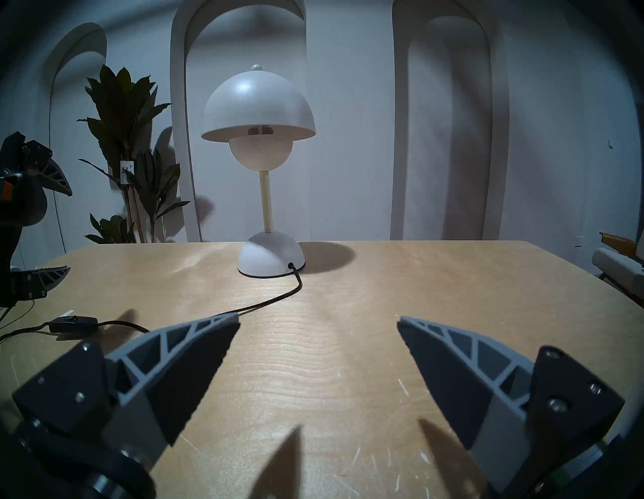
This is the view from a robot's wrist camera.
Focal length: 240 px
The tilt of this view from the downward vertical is 72 degrees.
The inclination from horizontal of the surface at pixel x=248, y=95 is 61 degrees.
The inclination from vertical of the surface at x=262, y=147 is 27 degrees.
